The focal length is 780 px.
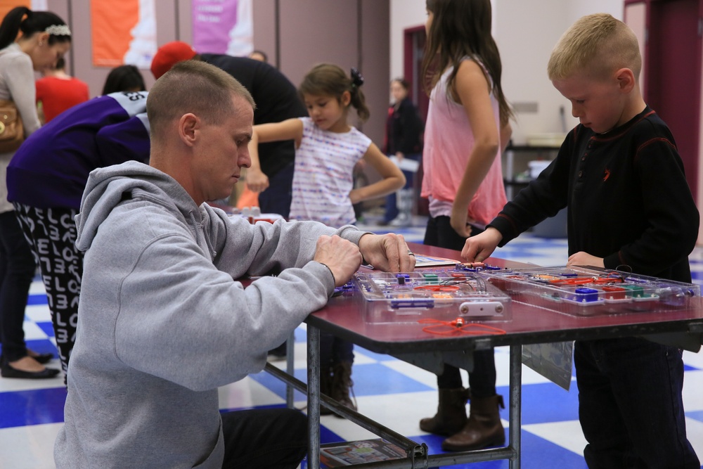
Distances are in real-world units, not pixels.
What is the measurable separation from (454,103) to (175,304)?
1.58 meters

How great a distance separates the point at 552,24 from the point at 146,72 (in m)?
4.90

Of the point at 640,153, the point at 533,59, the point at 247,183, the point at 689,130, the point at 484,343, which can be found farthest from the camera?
the point at 533,59

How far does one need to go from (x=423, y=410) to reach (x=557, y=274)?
1.43 metres

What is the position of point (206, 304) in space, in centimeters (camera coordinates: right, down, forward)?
(-20, 10, 107)

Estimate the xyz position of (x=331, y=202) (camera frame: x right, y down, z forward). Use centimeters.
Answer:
(-7, -12, 289)

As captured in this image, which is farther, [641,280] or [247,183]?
[247,183]

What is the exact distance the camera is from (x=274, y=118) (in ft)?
11.8

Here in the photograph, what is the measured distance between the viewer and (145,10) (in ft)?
31.2

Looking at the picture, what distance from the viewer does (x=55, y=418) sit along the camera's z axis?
2705 mm

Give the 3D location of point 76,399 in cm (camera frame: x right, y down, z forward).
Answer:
(-45, 27, 126)

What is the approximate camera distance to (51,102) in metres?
4.14

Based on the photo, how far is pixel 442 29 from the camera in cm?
242

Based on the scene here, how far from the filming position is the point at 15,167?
2.35 m

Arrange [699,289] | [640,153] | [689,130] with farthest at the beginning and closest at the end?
1. [689,130]
2. [640,153]
3. [699,289]

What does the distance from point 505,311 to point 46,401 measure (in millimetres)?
2271

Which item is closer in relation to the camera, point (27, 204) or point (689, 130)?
point (27, 204)

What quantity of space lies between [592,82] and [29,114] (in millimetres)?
2604

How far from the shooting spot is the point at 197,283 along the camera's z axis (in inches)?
42.6

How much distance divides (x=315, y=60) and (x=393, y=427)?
28.1ft

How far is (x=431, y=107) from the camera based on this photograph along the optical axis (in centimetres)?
256

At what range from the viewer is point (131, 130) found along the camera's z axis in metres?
2.21

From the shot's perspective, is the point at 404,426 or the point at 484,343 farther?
the point at 404,426
